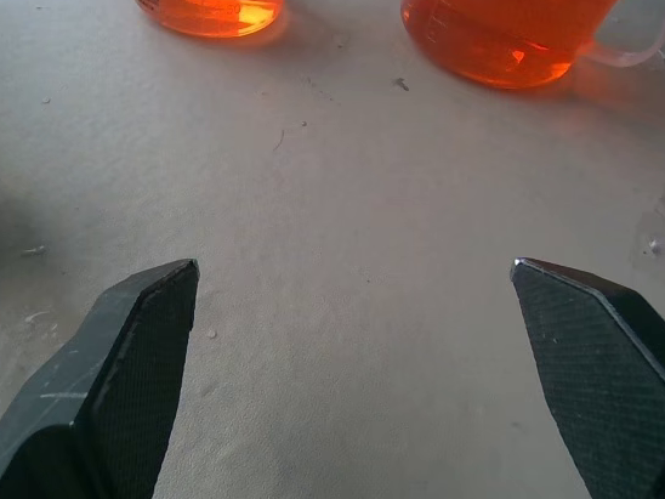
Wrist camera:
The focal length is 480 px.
What's the depth to the spot at column 44, row 250?
Somewhere near 12.4 cm.
What's the depth to the spot at column 97, row 230?
Somewhere near 13.1 cm.
What's the depth to the spot at column 580, row 381?
Somewhere near 7.8 cm.
What's the depth to the spot at column 443, row 298?
Somewhere near 13.9 cm.
What's the depth to the spot at column 236, row 124?
Somewhere near 16.7 cm.
What's the depth to the spot at column 494, row 431?
Somewhere near 11.6 cm.
Determine the distance from the spot at column 527, row 10 to the spot at column 580, row 381.
Around 15.9 cm.
